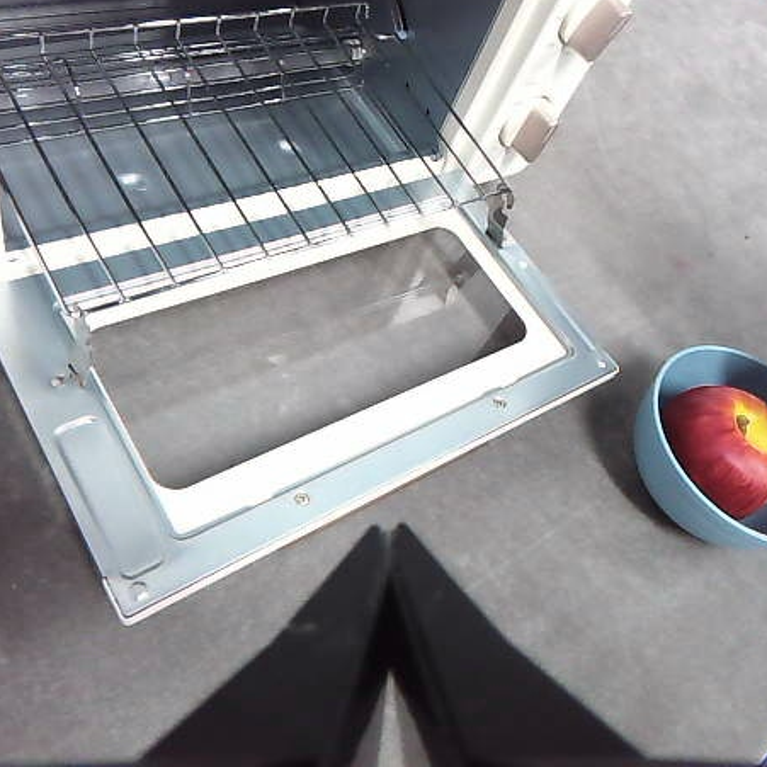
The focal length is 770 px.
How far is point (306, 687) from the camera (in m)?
0.077
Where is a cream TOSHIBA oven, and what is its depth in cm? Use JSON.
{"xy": [201, 179], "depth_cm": 46.2}
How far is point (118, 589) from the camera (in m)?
0.298
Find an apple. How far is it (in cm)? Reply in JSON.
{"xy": [730, 443], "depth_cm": 40.9}
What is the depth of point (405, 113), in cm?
50.9
